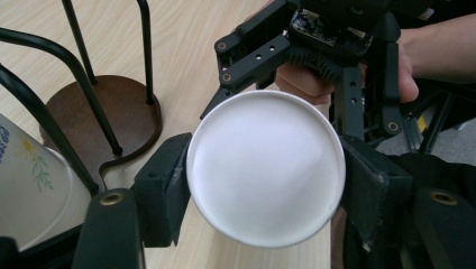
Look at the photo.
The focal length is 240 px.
1. Set the gripper width for the cup near x=266, y=164: how wide is it?
A: 12 mm
B: 25 mm
C: 51 mm
D: 6 mm
C
2. the depth at the cup near x=266, y=164?
A: 22 mm
B: 12 mm
C: 43 mm
D: 81 mm
D
